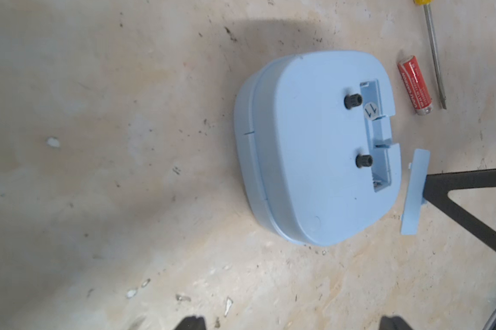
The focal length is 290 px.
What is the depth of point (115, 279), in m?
0.12
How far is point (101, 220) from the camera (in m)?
0.12
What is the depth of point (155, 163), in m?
0.13
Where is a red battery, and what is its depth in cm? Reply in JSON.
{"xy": [408, 66], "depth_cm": 22.8}
